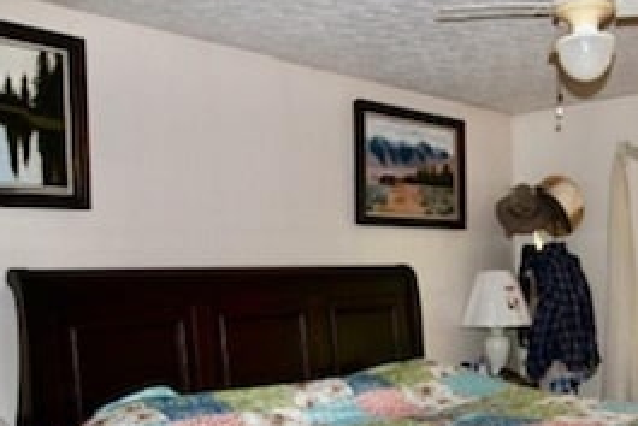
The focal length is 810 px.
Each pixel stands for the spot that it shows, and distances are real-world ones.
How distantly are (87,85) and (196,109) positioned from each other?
490mm

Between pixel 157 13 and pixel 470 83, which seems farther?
pixel 470 83

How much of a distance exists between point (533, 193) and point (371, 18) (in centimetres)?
184

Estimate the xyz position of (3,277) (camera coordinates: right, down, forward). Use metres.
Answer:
(-1.14, 0.26, 3.20)

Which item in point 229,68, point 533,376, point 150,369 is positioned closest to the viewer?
point 150,369

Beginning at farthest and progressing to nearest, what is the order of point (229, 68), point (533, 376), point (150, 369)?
point (533, 376), point (229, 68), point (150, 369)

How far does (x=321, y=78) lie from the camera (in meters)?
4.32

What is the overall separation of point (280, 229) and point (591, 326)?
2021mm

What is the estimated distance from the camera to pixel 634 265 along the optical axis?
4660mm

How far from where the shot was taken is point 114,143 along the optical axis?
11.7 ft

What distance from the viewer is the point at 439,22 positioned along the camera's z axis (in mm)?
3518

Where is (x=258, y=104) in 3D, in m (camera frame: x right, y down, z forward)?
(-0.26, -0.50, 4.04)

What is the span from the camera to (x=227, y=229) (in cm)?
387

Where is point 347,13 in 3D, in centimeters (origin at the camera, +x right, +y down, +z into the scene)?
(14, -79, 341)

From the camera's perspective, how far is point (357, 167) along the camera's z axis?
4.40 metres

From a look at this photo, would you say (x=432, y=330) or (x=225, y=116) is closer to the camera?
(x=225, y=116)

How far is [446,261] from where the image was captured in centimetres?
487

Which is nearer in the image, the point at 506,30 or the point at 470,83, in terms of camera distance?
the point at 506,30

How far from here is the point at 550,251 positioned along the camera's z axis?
15.8 ft

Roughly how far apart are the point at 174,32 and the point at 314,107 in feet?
2.69

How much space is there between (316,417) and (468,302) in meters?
1.90

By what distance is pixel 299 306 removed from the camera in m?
3.87

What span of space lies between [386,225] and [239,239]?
975 millimetres
